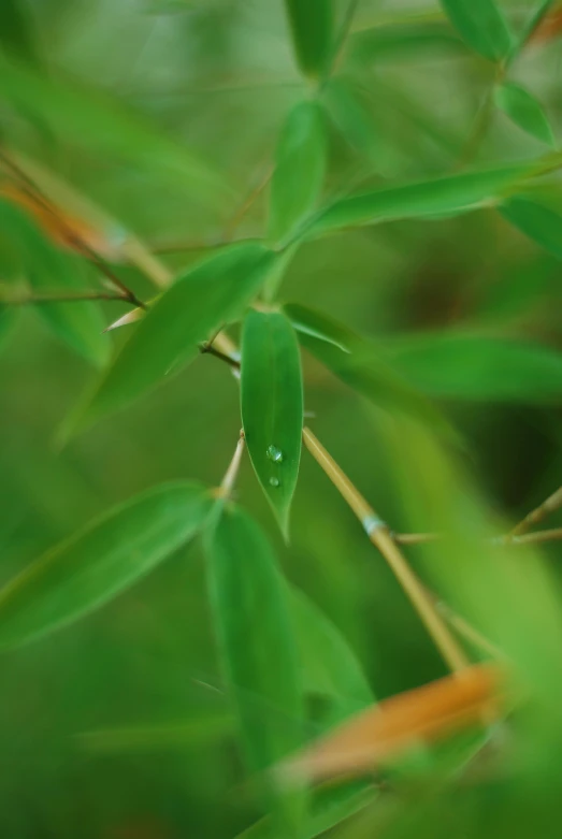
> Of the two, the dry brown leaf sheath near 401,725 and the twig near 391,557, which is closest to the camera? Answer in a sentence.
Between the dry brown leaf sheath near 401,725 and the twig near 391,557, the one closer to the camera is the dry brown leaf sheath.
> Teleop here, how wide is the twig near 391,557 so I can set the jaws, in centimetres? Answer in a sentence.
The estimated width of the twig near 391,557 is 0.4 centimetres.
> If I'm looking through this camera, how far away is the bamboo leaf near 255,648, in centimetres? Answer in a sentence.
In camera coordinates, the bamboo leaf near 255,648 has a depth of 23.7 centimetres.
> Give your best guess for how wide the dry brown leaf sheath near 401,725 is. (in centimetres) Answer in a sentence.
Width-wise, the dry brown leaf sheath near 401,725 comes in at 1.0 centimetres.
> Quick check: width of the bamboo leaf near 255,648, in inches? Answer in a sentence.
Width-wise, the bamboo leaf near 255,648 comes in at 0.6 inches.
